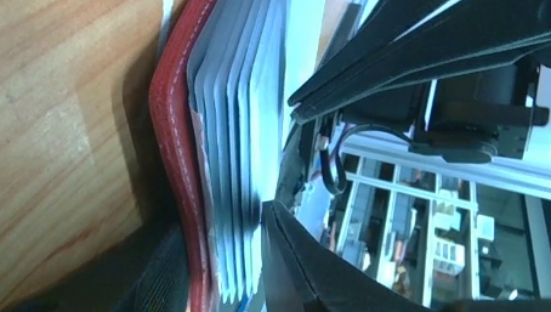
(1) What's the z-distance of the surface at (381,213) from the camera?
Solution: ~520.6cm
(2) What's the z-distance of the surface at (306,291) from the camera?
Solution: ~8.4cm
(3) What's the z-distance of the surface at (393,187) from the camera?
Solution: ~533.6cm
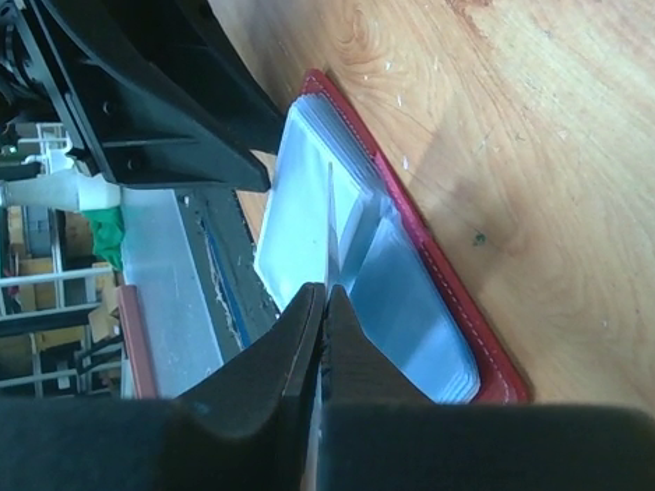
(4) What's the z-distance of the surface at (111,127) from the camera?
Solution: ~27.1cm
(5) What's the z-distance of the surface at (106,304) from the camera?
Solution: ~464.6cm
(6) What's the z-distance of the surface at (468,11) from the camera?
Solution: ~16.3cm
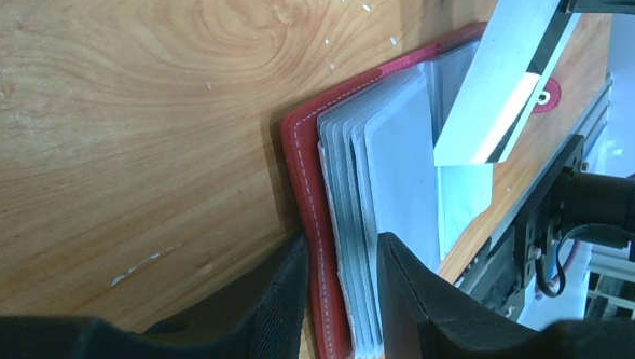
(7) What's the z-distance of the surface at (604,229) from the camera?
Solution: ~37.5cm
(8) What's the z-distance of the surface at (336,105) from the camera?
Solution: ~14.8cm
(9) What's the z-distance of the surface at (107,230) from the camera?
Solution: ~10.2cm
